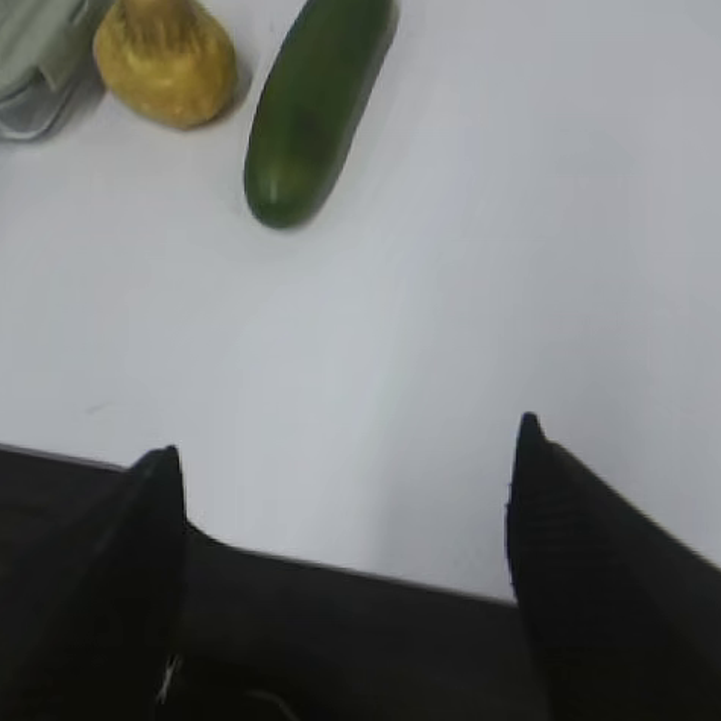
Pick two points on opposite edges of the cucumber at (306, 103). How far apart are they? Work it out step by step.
Real size: about 5.3 cm
Edges: (264, 87), (357, 123)
Size in pixels = sqrt((357 - 264)^2 + (123 - 87)^2) = 100 px
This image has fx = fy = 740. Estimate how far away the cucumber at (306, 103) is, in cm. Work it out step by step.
Depth = focal length * real size / size in pixels = 740 * 5.3 / 100 = 39.2 cm
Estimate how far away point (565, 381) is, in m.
0.337
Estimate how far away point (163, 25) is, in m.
0.352
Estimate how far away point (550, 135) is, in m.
0.396
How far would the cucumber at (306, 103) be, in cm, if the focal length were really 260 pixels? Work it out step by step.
Depth = focal length * real size / size in pixels = 260 * 5.3 / 100 = 13.8 cm
